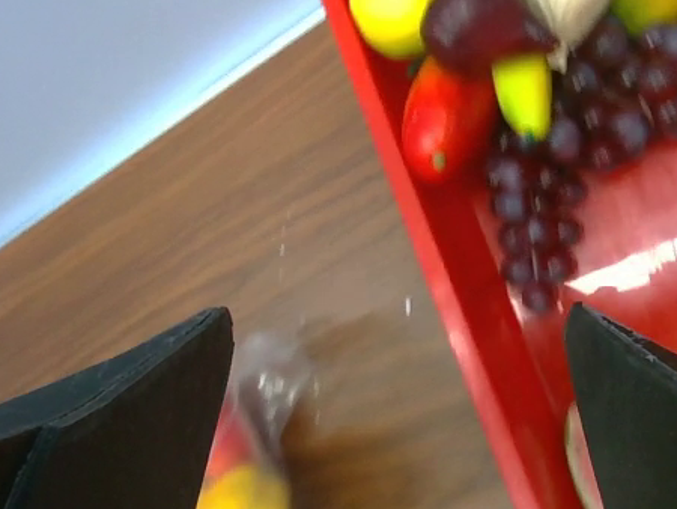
The camera's distance to pixel (59, 264) comes out to 57.5 cm.
The z-distance from the camera to pixel (75, 109) is 49.3 cm.
The distance between the lens and pixel (567, 70) is 29.0 cm.
Comparing how far pixel (631, 273) and pixel (154, 3) are from the camera, the farther is pixel (154, 3).
Taking depth into account, pixel (617, 157) and pixel (59, 264) are 49.5 cm apart.
